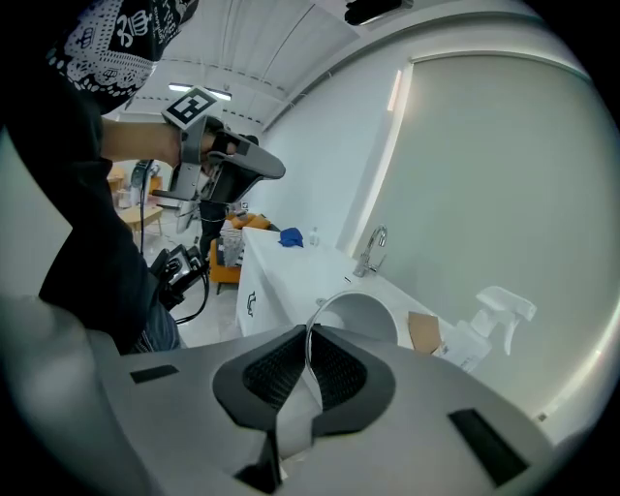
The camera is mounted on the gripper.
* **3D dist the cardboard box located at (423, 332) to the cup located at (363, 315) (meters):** 0.437
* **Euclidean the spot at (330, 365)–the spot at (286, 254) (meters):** 0.651
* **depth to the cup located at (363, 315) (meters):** 0.123
